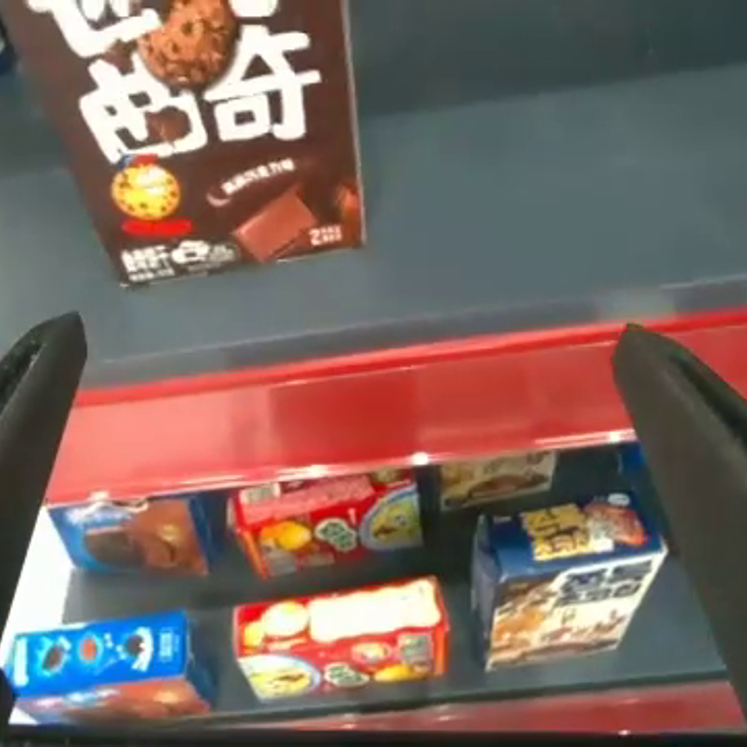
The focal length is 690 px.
Q: Estimate depth: the cookie box at (347, 640).
A: 49.2 cm, roughly.
Q: How long is the cookie box at (347, 640), as best you can tell?
A: It comes to about 15.1 cm.
